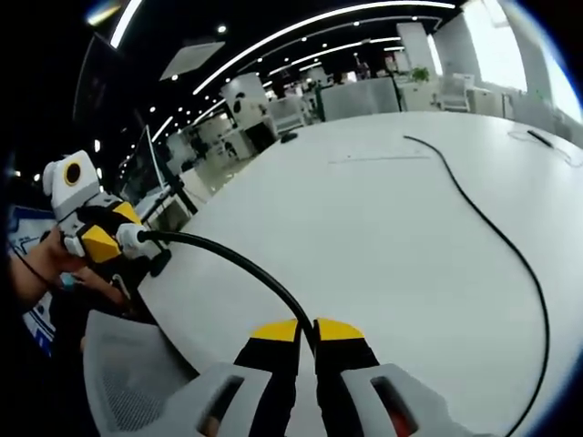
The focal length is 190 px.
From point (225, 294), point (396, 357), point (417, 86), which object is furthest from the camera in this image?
point (417, 86)

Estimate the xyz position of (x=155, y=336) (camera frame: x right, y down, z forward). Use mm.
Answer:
(-285, 215, 250)

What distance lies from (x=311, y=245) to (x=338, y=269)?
0.07 m

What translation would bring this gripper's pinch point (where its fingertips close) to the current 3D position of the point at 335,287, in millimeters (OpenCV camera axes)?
(42, 17, 113)

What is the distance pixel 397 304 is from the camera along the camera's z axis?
0.19 metres

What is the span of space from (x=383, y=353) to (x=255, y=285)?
0.693 feet

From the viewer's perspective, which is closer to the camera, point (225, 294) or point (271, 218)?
point (225, 294)

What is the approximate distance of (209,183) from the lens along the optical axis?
3.74 m

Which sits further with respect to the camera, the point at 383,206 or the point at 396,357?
the point at 383,206

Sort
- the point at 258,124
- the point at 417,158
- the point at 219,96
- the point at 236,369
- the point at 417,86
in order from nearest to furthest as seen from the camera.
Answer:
the point at 236,369, the point at 417,158, the point at 417,86, the point at 258,124, the point at 219,96

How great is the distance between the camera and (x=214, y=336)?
0.772 feet

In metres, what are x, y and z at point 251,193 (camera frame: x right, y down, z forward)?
(-0.148, -0.102, 0.570)

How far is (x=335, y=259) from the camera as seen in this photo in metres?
0.27

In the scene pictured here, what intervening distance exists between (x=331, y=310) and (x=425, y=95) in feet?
11.69

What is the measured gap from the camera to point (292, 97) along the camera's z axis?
238.2 cm

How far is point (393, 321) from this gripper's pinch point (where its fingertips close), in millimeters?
117

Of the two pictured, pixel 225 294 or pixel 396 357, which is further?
pixel 225 294

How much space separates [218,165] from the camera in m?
4.40

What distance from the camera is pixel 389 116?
77.2 cm

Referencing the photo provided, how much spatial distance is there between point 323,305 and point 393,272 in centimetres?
9.8

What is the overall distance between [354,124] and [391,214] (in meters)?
0.71

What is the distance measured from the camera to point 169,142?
4151 millimetres

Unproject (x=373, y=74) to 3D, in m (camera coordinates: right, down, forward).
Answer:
(1.125, -2.341, 2.098)

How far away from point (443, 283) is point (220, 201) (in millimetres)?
651

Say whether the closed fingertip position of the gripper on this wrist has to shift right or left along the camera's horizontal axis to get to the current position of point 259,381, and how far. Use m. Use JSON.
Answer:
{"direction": "left", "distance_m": 0.017}

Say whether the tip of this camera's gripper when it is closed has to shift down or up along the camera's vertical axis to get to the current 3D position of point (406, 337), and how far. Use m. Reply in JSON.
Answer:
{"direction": "down", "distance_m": 0.054}

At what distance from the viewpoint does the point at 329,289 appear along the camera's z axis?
0.788ft
